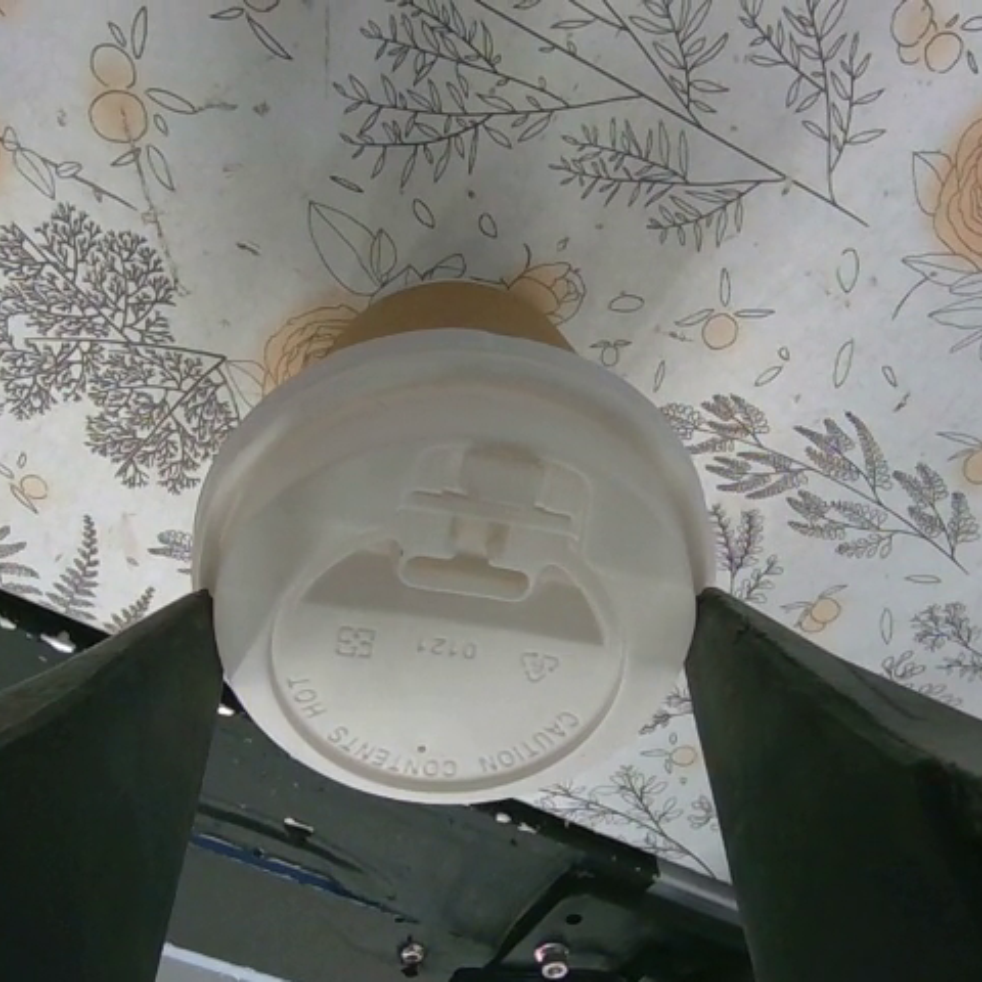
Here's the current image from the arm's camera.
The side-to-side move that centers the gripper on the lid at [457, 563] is 0.1 centimetres to the right.
